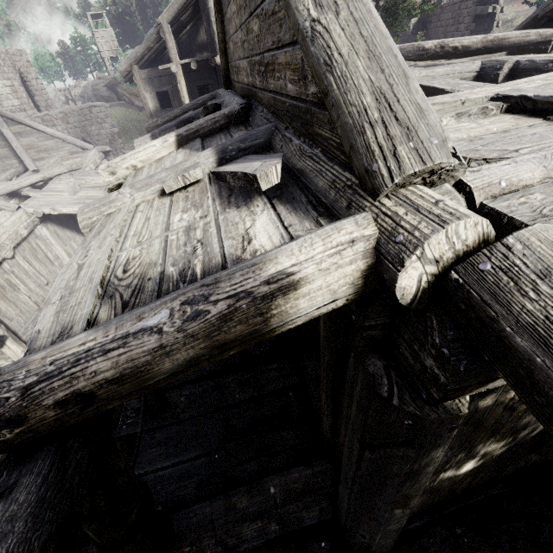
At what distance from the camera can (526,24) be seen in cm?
825

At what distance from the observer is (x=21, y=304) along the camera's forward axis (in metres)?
10.4

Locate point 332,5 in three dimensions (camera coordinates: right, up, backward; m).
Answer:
(0.30, 1.48, -1.51)

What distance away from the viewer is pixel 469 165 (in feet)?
6.46

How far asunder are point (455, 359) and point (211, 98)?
8992 mm

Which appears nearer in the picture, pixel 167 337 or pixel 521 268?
pixel 521 268

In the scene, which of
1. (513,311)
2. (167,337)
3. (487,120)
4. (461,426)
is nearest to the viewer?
(513,311)

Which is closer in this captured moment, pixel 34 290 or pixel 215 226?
pixel 215 226

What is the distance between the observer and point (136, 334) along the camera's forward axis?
126 cm

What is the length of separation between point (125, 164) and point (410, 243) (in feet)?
15.4

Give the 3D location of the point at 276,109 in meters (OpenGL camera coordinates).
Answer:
(0.00, 1.85, -3.05)

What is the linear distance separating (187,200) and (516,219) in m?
2.40

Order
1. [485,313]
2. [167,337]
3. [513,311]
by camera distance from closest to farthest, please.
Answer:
[513,311]
[485,313]
[167,337]

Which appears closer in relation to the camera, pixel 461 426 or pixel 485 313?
pixel 485 313

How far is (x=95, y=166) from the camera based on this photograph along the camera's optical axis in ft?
58.4

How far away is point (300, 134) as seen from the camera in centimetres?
240

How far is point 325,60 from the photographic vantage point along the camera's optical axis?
153 centimetres

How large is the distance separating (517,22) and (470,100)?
146 ft

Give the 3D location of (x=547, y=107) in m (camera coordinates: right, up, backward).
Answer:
(2.58, 1.61, -2.63)

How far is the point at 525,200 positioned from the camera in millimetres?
1175

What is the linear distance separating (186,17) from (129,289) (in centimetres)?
2114

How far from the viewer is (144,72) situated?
15680mm

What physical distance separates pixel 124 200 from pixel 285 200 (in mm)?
1986
